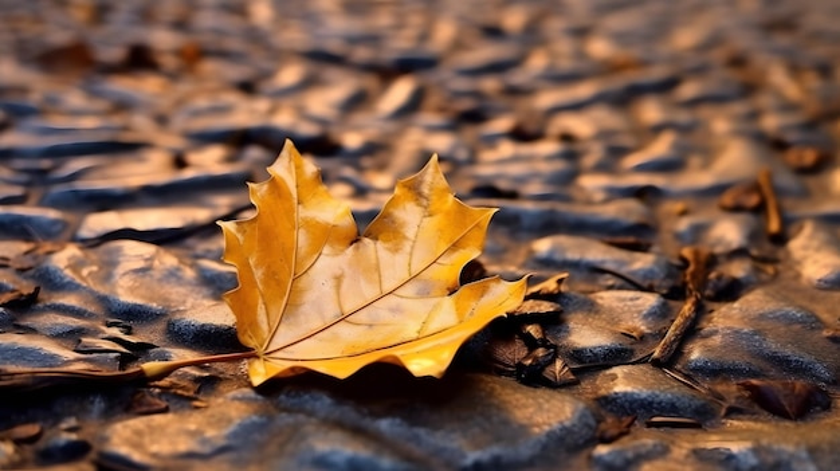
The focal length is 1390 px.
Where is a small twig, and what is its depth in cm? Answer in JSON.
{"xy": [687, 307], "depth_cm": 46.5}
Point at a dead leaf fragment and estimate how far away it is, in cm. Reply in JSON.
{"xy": [357, 277], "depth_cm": 42.6}
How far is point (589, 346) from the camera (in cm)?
44.0
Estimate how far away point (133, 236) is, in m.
0.51
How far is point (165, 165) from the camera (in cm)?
56.8
